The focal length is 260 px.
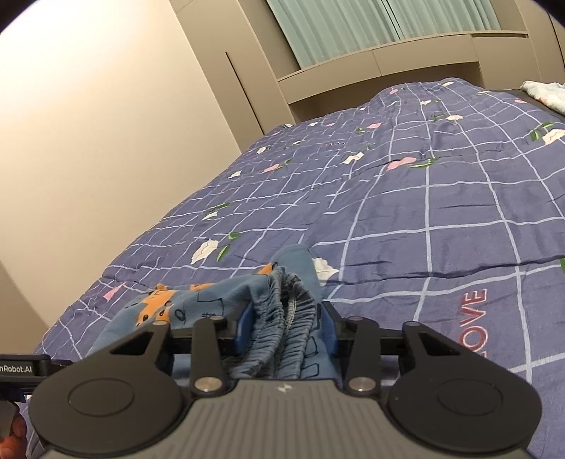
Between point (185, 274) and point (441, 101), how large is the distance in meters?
0.738

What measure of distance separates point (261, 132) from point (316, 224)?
178.1cm

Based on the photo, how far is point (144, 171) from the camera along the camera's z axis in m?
1.318

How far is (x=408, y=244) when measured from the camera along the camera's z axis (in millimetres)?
178

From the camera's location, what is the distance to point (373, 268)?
0.585ft

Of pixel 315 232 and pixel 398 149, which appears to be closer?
pixel 315 232

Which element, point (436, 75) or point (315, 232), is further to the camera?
point (436, 75)

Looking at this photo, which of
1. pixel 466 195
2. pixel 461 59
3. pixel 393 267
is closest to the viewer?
pixel 393 267

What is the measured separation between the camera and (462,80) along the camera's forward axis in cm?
67.1

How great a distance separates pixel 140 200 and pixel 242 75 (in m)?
1.141

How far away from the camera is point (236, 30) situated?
1.370m

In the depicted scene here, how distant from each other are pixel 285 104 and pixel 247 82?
33.4cm

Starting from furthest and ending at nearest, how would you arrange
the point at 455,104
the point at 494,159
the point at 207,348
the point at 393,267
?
the point at 455,104 > the point at 494,159 > the point at 393,267 > the point at 207,348

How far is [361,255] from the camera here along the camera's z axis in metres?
0.194

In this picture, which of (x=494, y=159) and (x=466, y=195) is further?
(x=494, y=159)

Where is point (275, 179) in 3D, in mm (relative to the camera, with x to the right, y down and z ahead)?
(-20, -129, 505)

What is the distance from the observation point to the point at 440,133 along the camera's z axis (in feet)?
1.141

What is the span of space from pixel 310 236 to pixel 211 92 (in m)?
2.001

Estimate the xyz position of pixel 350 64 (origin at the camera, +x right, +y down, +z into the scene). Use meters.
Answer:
(0.404, -1.129, 1.315)

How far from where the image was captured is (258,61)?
1495mm

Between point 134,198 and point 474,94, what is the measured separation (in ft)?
5.131

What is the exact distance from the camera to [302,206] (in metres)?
0.349

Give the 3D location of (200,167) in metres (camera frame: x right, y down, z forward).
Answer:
(-0.580, -0.526, 1.659)
